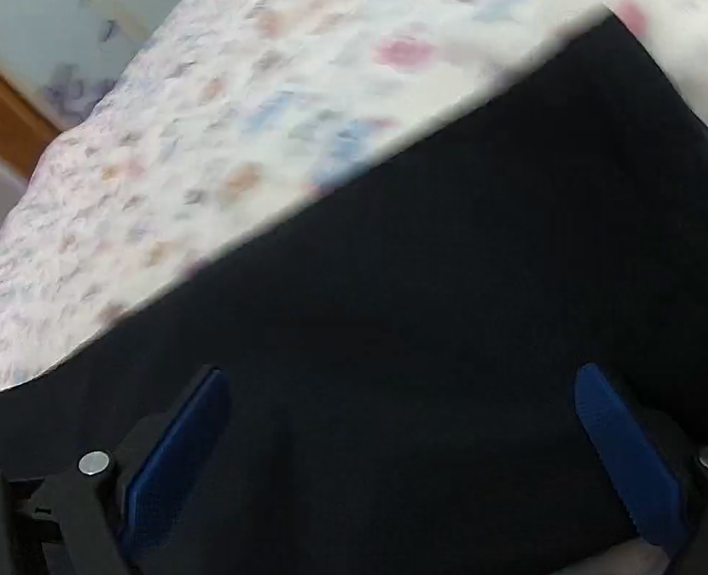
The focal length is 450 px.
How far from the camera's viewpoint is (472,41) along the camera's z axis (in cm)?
18.2

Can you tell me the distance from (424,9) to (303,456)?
24.6 centimetres

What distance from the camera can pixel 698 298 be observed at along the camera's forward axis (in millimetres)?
81

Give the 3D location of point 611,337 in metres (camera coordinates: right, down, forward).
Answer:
(0.061, 0.013, 0.094)

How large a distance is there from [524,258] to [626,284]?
0.098 ft

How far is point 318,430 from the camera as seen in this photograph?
13.4cm

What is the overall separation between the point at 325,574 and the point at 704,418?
0.10 m

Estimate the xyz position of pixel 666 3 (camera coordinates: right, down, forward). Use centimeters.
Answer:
(11.6, -10.6, 11.3)

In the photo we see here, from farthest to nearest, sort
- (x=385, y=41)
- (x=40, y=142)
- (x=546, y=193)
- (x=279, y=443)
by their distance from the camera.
(x=40, y=142) > (x=385, y=41) > (x=279, y=443) > (x=546, y=193)

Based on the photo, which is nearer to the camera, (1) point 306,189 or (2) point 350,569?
(2) point 350,569

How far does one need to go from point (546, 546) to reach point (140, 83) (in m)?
1.11

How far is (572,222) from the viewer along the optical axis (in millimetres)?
111

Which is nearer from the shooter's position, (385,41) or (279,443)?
(279,443)

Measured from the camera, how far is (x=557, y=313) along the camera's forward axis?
105 millimetres

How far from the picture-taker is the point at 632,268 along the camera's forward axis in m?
0.10

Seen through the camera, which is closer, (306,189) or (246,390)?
(246,390)

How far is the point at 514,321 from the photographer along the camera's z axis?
11.2 cm

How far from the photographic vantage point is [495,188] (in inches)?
5.11

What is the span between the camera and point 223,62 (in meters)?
0.41

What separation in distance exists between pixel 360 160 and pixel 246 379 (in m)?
0.10

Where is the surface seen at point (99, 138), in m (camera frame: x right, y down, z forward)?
(-0.577, -0.312, 0.845)

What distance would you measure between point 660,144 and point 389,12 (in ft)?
0.72

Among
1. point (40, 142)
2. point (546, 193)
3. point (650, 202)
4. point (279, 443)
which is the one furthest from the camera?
point (40, 142)
